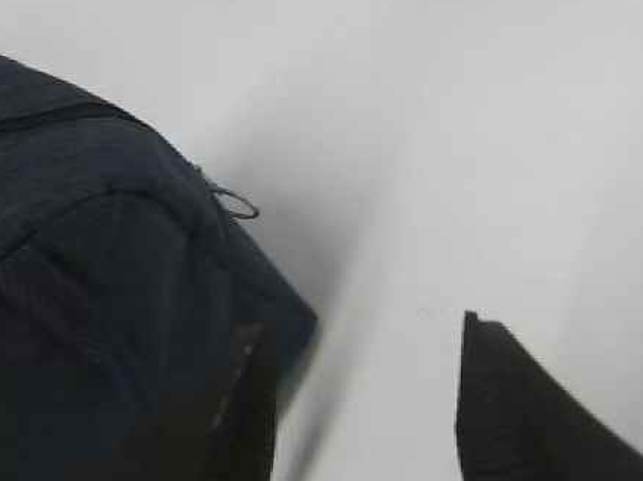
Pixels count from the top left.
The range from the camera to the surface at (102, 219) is 23.6 centimeters.
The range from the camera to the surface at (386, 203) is 42.6 centimeters.
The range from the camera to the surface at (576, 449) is 7.9 centimeters.
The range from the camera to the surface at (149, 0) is 63.4 centimeters.
